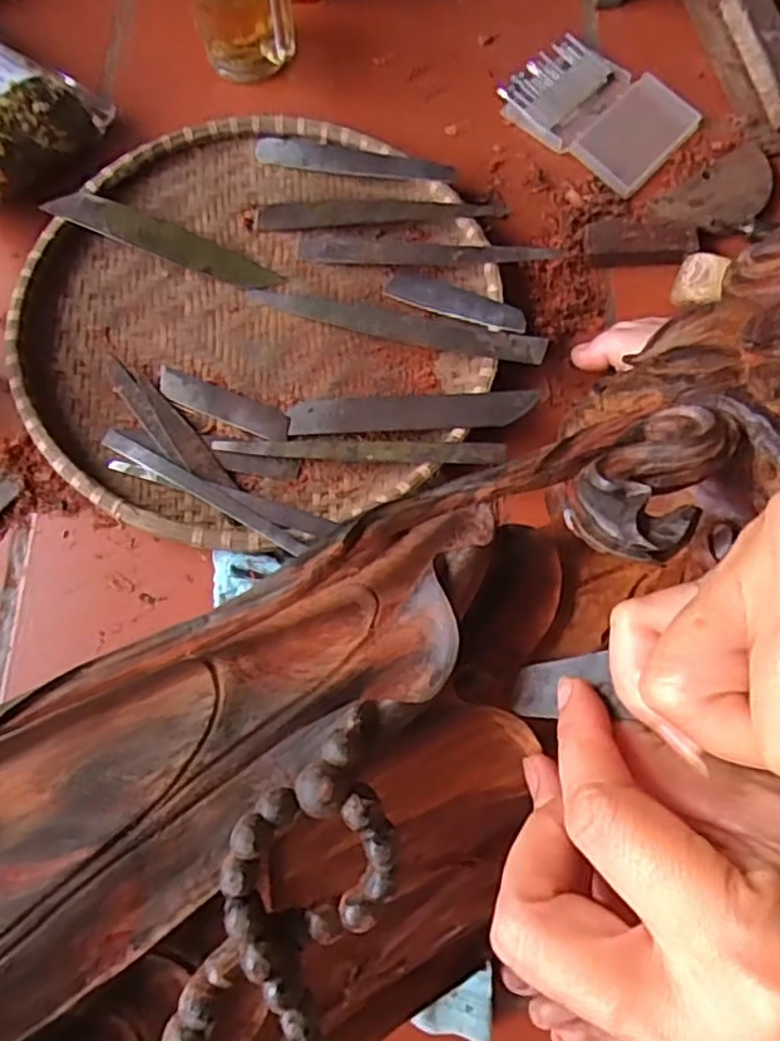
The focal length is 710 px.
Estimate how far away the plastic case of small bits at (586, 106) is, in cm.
57.0
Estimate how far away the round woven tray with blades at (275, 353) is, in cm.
50.7
